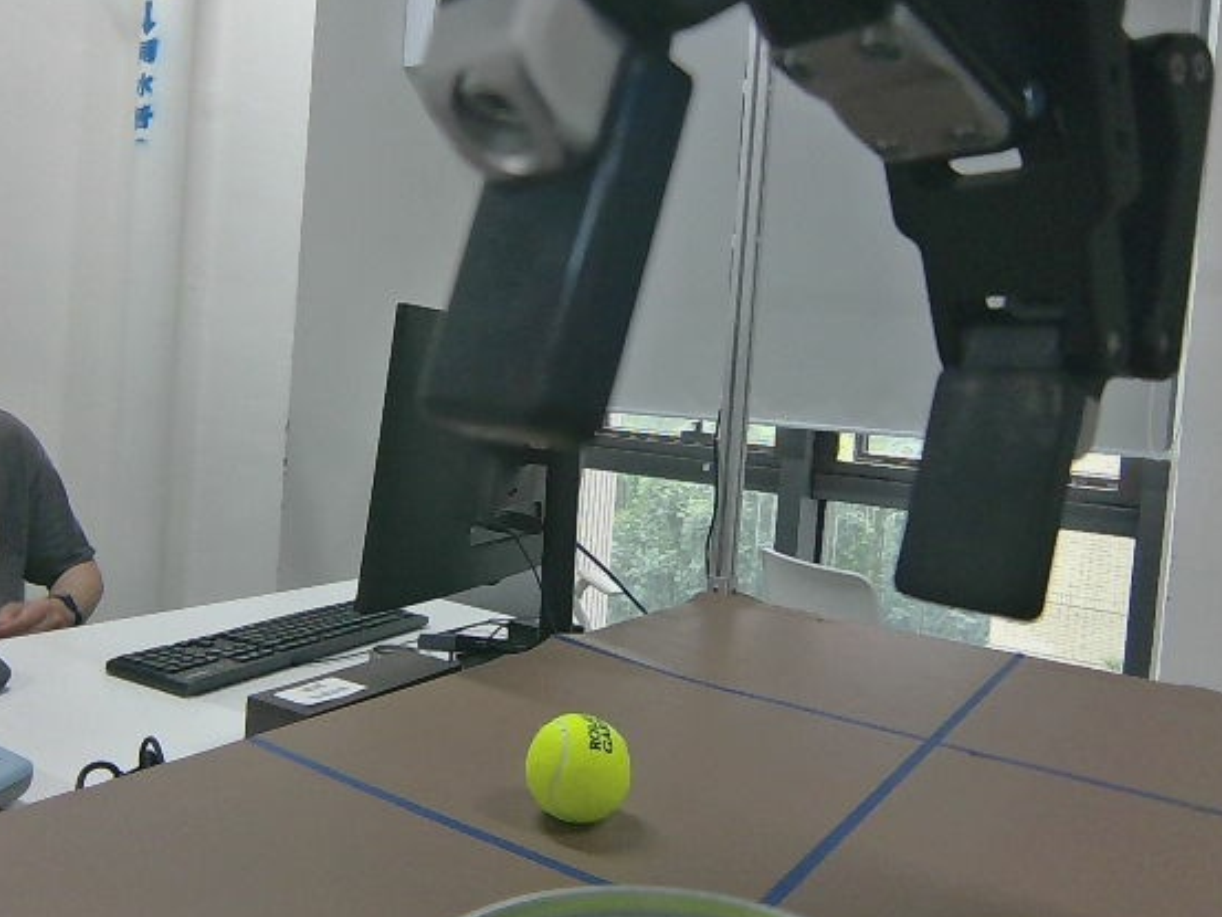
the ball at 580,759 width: 6.8 cm
